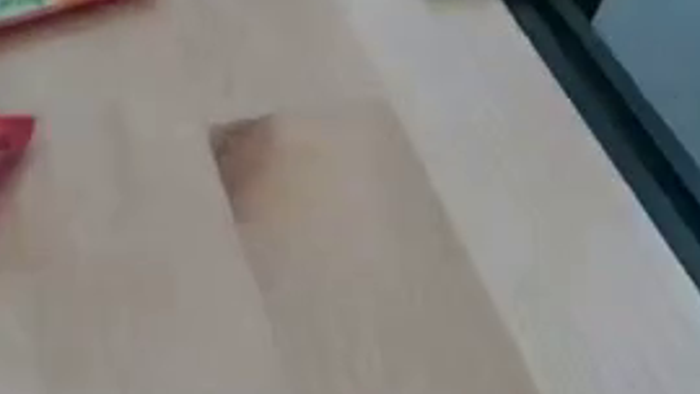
Kindly provide the distance between point (602, 257) and the black frame rail at (607, 94).
roughly 2.1 in
Which is further off, point (519, 247) or the black frame rail at (607, 94)?
the black frame rail at (607, 94)
In three-dimensional space, how far apart are point (595, 224) and point (397, 219)?
roughly 1.7 in
How far off is point (444, 143) from whoever took this picture?
roughly 8.1 in
Camera-to-point (595, 224) range?
roughly 7.6 in
So how far away from us is point (602, 257) in this picture?
roughly 7.4 in
